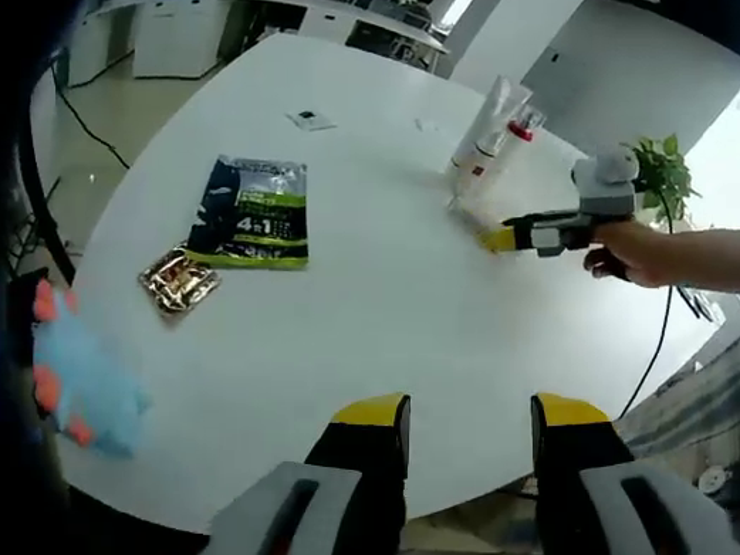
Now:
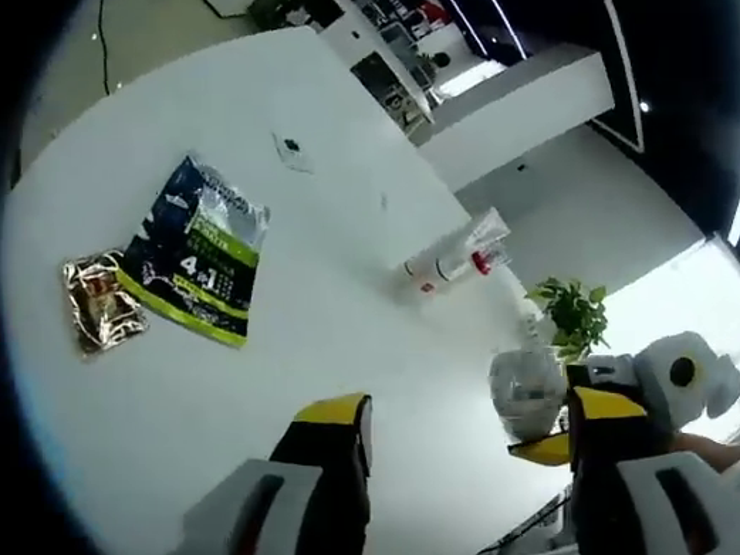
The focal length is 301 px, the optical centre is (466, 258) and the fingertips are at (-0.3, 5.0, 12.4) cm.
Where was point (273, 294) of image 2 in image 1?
[326, 222]
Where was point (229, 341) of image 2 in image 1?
[293, 265]
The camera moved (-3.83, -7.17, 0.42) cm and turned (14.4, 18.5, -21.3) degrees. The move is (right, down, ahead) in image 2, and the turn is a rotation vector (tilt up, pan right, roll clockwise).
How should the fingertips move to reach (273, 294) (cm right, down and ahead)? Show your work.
Match in image 1: (326, 222)
Lens distortion: too large to triangulate
Depth by eye ≈ 22.8 cm
Right of the camera ≈ -17.3 cm
Down from the camera ≈ 3.2 cm
From the fingertips = (right, down, depth) − fingertips = (-17.3, 3.2, 22.8) − (-0.3, 5.0, 12.4) = (-17.0, -1.8, 10.4) cm
Would closing now pinch that exact spot? no
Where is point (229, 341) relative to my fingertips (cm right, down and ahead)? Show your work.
Match in image 1: (293, 265)
Lens distortion: too large to triangulate
Depth by eye ≈ 16.1 cm
Right of the camera ≈ -17.1 cm
Down from the camera ≈ 6.0 cm
From the fingertips = (right, down, depth) − fingertips = (-17.1, 6.0, 16.1) − (-0.3, 5.0, 12.4) = (-16.8, 1.0, 3.7) cm
Would closing now pinch that exact spot? no
